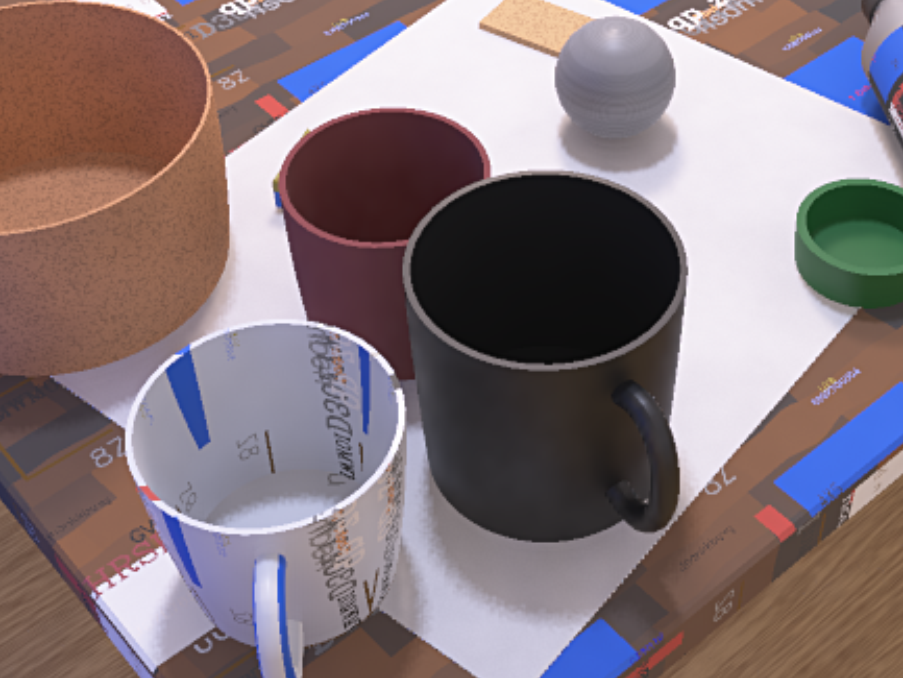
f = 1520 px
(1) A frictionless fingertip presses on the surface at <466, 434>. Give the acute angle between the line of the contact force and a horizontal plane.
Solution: 2 deg
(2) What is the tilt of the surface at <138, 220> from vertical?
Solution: 1 deg
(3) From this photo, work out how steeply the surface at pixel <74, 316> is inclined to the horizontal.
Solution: 86 deg
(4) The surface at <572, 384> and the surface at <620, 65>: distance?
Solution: 23 centimeters
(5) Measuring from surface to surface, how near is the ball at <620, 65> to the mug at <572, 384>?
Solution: 12 centimeters
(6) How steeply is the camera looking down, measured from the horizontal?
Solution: 47 deg
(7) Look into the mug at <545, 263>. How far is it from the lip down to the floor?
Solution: 9 centimeters
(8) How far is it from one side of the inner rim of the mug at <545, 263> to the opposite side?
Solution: 9 centimeters
